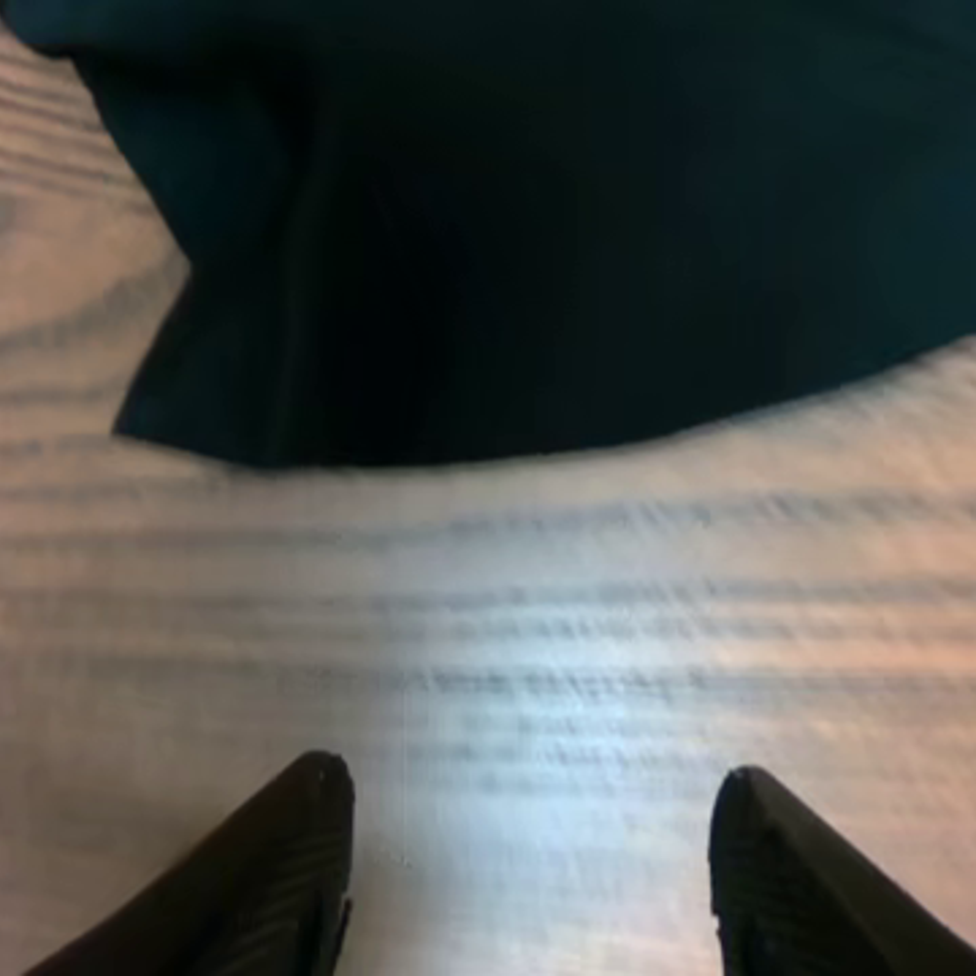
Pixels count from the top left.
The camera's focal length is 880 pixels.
Q1. Hey, is the hand aimed at the black garment at (x=570, y=226) to within about 2.3 centimetres?
A1. no

Q2. How much farther forward along the approach axis is the black garment at (x=570, y=226) than the fingertips in centimeters? Round it. Digits only.
A2. 7

